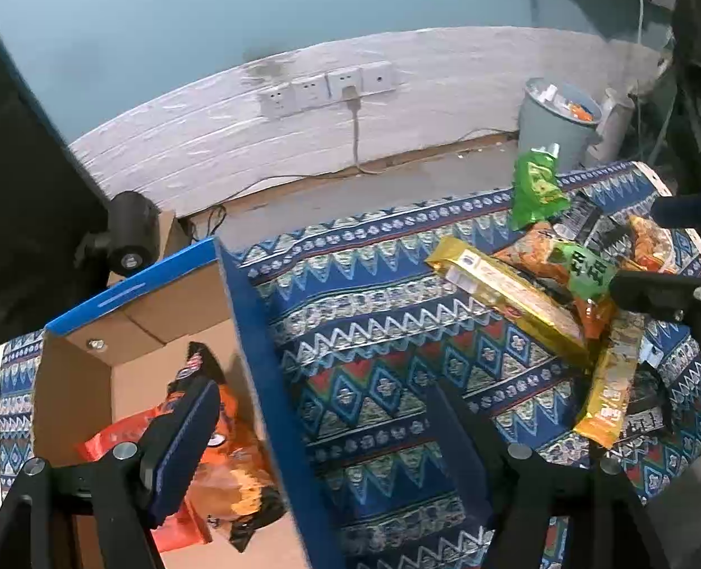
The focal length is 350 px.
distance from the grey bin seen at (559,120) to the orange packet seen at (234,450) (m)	0.941
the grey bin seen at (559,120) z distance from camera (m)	0.682
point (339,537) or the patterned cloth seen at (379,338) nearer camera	point (339,537)
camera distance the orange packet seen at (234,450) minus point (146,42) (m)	-0.272
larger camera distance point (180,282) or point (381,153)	point (381,153)
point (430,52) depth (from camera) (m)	0.720
